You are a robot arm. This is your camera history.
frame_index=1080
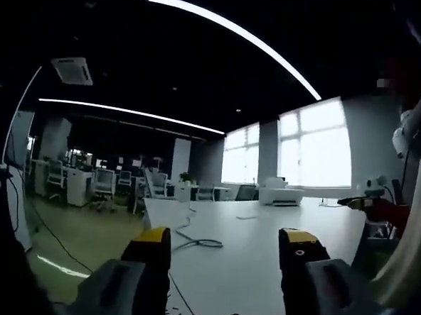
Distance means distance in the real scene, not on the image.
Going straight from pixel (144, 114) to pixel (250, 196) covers 11 feet.
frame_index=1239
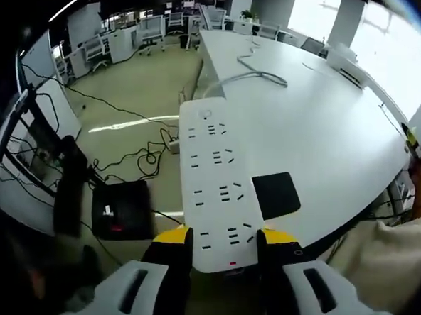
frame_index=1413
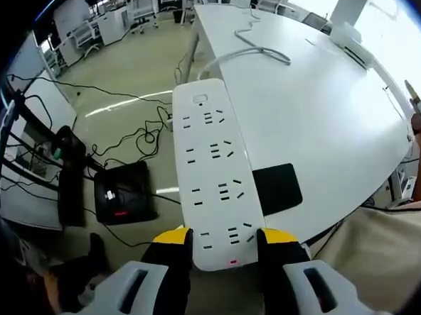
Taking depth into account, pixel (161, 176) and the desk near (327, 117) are 3 feet apart.
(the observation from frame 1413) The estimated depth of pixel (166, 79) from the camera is 4 feet.
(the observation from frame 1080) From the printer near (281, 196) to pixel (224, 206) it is 2 feet.
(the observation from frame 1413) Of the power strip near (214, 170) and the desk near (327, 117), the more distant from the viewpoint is the desk.
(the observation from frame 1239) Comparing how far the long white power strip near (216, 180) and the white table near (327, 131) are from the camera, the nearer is the long white power strip.
